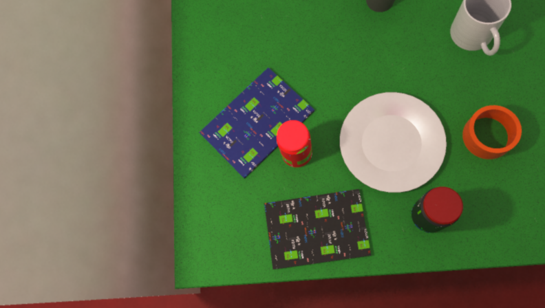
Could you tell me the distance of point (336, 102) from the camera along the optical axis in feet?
3.337

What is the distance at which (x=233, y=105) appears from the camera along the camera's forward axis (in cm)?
103.0

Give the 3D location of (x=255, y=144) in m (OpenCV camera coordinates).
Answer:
(-0.034, -0.020, 1.004)

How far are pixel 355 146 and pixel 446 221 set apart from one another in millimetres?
241

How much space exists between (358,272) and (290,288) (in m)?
0.642

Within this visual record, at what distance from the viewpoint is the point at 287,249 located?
3.095 ft

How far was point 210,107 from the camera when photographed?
1.044 metres

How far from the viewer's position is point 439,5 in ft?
3.434

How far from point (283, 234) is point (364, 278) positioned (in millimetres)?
660

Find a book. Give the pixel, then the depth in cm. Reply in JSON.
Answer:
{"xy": [316, 229], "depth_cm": 94.7}

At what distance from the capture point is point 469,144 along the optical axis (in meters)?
0.944

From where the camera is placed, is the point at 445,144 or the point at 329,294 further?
the point at 329,294

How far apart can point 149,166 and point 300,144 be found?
47.2cm

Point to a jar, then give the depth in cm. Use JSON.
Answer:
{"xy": [437, 210], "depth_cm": 82.0}

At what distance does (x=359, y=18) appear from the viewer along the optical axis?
1.059 meters

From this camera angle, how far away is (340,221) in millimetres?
946

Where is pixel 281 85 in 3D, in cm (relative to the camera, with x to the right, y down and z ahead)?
(1.8, -14.1, 103.0)

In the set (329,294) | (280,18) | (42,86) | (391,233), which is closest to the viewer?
(42,86)

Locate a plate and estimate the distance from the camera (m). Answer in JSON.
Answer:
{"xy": [393, 142], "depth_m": 0.979}

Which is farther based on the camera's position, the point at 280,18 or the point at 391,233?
the point at 280,18
